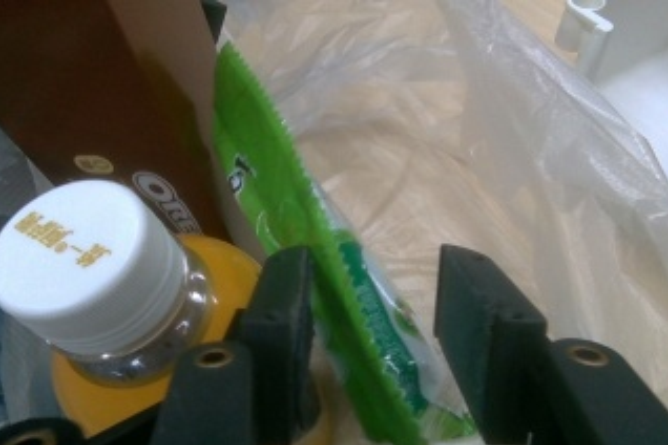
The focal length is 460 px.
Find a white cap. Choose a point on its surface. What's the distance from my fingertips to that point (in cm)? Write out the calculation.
Where the fingertips would meet: at (369, 279), depth ≈ 11.2 cm
White cap: at (87, 257), depth ≈ 7.7 cm
Forward = object depth − fingertip depth = 7.7 − 11.2 = -3.5 cm
Right of the fingertips ≈ -5.1 cm
Down from the fingertips ≈ -0.6 cm
Distance = √(forward² + right² + down²) = √((-3.5)² + (-5.1)² + (-0.6)²) = 6.2 cm
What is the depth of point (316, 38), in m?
0.26
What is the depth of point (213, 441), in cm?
5.3
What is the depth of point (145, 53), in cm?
11.0
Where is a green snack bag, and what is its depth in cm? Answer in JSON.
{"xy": [374, 343], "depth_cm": 11.7}
